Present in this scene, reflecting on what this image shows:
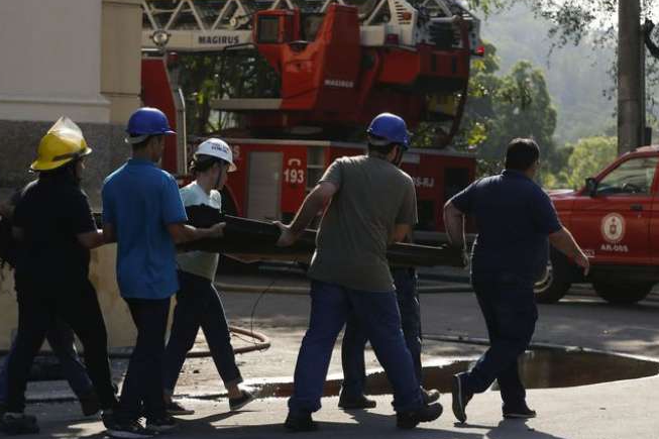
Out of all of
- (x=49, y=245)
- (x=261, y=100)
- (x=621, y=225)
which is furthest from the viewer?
(x=261, y=100)

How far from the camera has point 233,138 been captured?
112 ft

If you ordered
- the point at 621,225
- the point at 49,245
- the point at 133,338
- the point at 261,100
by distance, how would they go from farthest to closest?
the point at 261,100
the point at 621,225
the point at 133,338
the point at 49,245

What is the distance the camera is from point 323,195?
1340 cm

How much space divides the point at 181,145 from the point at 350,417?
1600 centimetres

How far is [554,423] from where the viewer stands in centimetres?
1422

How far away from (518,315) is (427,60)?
66.9ft

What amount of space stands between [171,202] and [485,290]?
2.32m

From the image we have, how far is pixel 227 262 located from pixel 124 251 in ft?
68.0

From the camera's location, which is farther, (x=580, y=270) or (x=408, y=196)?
(x=580, y=270)

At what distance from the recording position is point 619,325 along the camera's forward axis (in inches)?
949

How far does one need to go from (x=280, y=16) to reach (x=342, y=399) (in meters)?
20.6

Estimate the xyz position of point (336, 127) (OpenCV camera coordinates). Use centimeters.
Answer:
(10, -126, 3434)

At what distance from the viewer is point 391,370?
543 inches

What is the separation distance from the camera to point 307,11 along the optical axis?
35.6 metres

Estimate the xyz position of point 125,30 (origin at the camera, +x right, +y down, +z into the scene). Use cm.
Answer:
(-164, -151, 2015)

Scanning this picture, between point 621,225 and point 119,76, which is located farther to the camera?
point 621,225

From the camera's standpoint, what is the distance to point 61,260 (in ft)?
43.5

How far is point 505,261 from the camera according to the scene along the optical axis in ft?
47.4

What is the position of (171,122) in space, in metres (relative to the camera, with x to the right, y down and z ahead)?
(-1.89, -1.16, 30.00)

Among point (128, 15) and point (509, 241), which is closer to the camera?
point (509, 241)

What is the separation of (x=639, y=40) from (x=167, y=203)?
21.1m

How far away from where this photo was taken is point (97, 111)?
1969 cm
